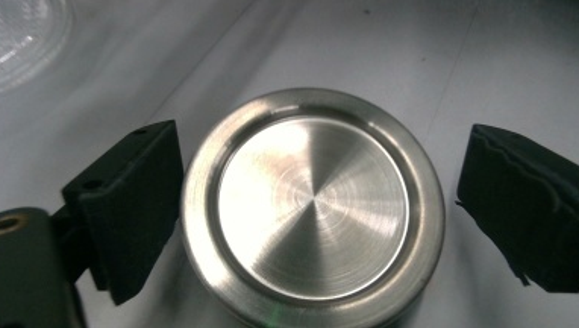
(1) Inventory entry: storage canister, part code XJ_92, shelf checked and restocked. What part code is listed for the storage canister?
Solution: XJ_92
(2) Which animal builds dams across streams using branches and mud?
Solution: Beavers build dams across streams using branches and mud.
(3) Tell me the distance between the camera and the point at (9, 28).
Solution: 13.9 centimeters
(4) Distance of the point at (440, 204) from camera < 15 centimeters?
Solution: yes
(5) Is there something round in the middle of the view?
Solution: Yes, there is a round object in the middle.
(6) What's the depth of the point at (406, 100) in this frame?
Solution: 12.9 centimeters
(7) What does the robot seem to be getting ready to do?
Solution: Grasp a round metal-topped object
(8) Give me the depth of the round brushed-metal lid near (314, 211).
Solution: 8.9 centimeters
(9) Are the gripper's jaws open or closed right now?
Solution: Open
